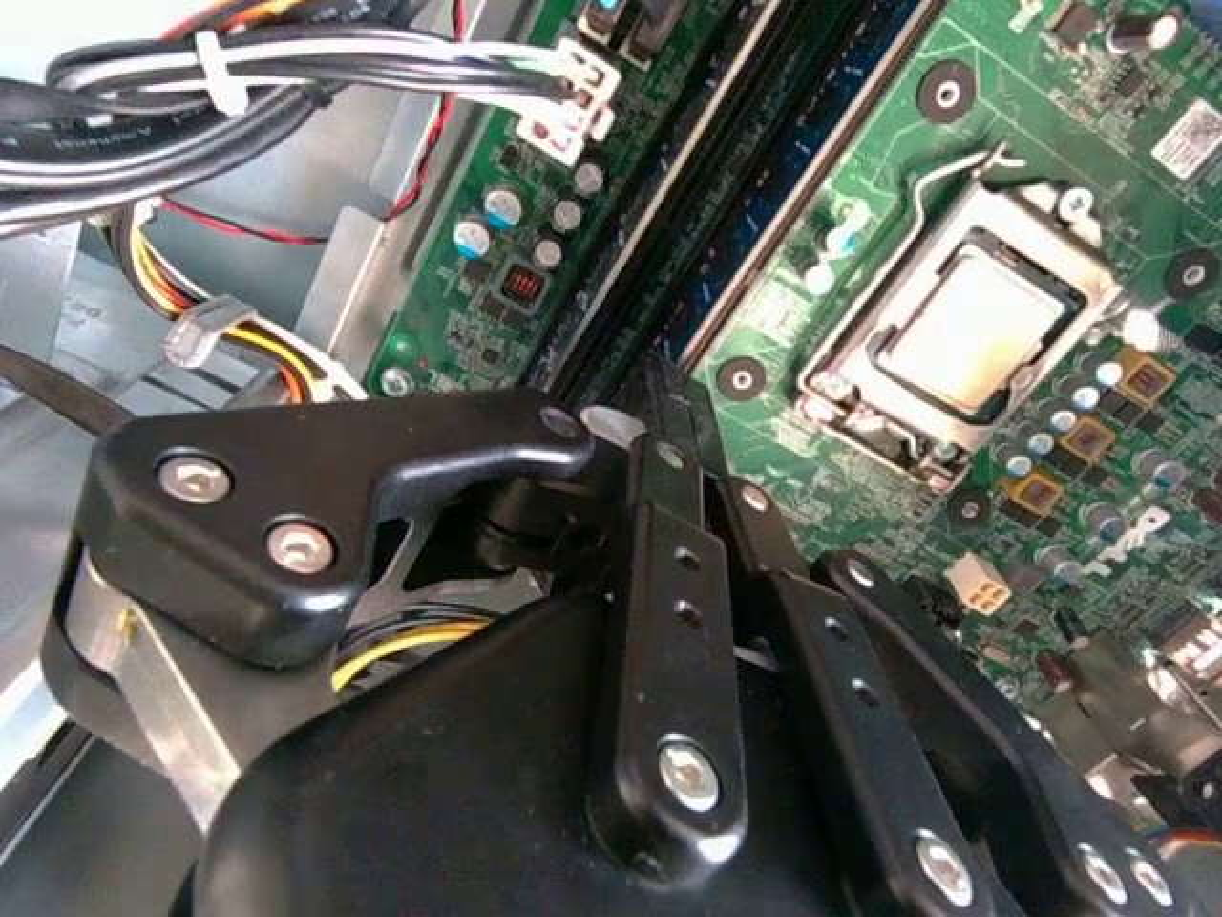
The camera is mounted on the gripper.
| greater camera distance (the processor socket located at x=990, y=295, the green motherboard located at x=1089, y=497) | the green motherboard |
